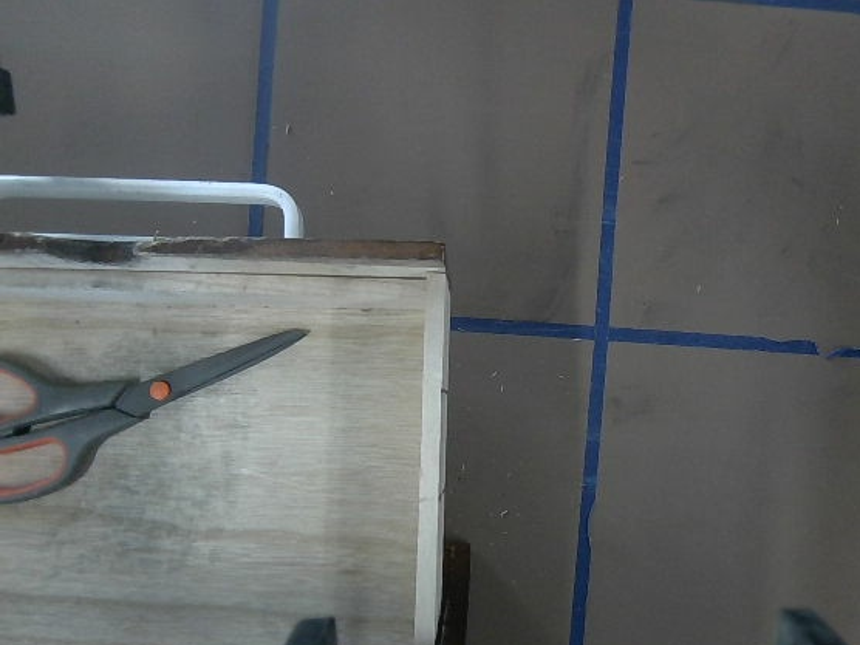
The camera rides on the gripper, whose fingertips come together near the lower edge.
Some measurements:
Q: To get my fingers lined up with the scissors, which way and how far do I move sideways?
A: From here, 231mm left.
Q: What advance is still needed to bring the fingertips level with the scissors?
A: Roughly 211mm.
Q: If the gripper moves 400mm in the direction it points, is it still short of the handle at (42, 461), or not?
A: no
